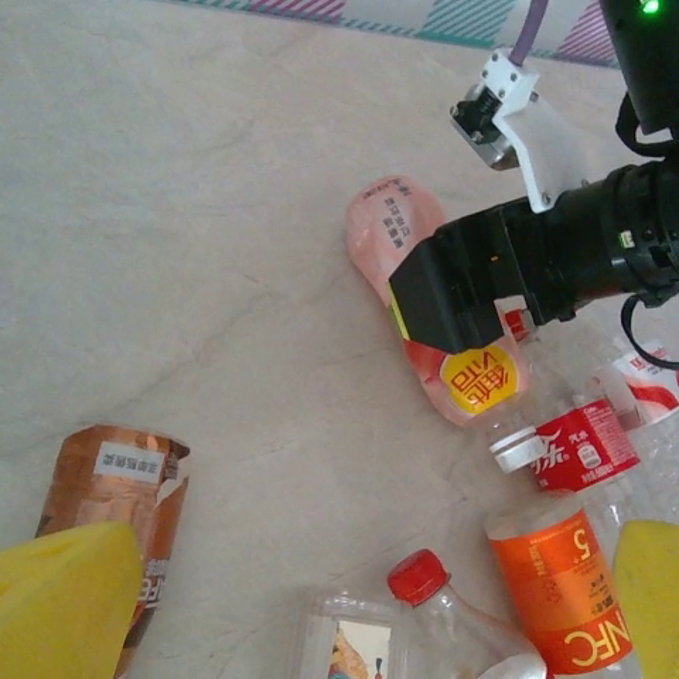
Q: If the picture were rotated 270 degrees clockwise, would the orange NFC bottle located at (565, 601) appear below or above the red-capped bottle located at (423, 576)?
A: Above.
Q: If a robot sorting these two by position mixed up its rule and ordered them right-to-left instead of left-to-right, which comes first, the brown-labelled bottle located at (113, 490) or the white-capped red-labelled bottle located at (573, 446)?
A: The white-capped red-labelled bottle.
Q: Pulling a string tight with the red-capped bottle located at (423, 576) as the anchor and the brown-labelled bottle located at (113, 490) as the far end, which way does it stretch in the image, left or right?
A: Left.
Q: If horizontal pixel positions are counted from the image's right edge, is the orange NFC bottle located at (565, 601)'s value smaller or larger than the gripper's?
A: Smaller.
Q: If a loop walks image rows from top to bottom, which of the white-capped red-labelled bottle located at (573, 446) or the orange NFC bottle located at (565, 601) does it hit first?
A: The white-capped red-labelled bottle.
